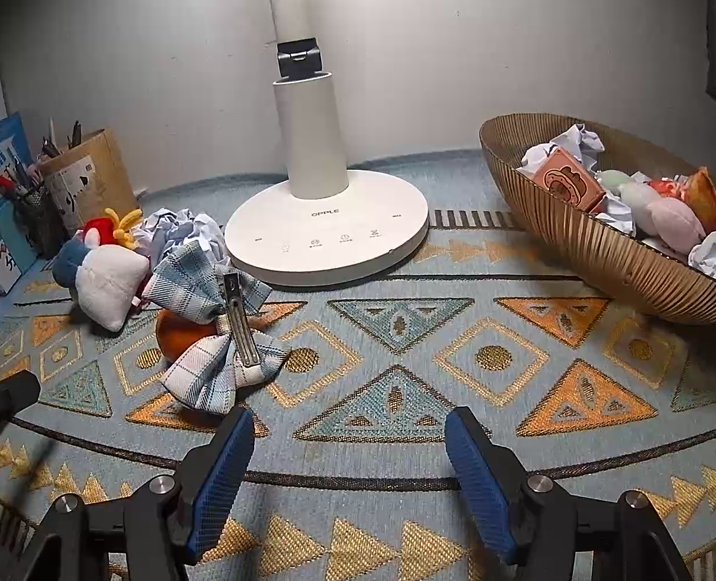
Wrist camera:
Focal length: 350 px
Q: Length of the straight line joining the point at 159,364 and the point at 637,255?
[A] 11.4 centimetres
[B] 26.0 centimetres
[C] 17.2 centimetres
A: B
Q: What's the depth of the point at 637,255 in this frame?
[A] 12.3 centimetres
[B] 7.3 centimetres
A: A
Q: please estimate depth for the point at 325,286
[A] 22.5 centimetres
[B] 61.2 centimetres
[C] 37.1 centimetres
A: A
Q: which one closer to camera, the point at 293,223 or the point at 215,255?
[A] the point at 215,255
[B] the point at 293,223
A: A
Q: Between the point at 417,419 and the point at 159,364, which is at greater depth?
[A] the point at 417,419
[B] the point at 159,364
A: B
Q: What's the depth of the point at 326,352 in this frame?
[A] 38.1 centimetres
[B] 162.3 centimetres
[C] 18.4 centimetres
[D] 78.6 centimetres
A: C
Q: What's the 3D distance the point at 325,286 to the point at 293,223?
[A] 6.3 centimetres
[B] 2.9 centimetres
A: A
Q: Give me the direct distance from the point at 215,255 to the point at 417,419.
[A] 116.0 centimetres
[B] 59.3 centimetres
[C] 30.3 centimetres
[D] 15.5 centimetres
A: D
